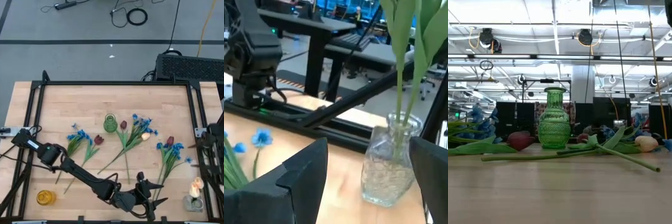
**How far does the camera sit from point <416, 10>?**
6.1 inches

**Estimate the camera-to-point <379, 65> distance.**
35.0 inches

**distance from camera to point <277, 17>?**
36.1 inches

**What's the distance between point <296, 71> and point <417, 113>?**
76.6 inches

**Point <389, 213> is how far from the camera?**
10.6 inches

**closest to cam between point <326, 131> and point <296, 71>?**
point <326, 131>

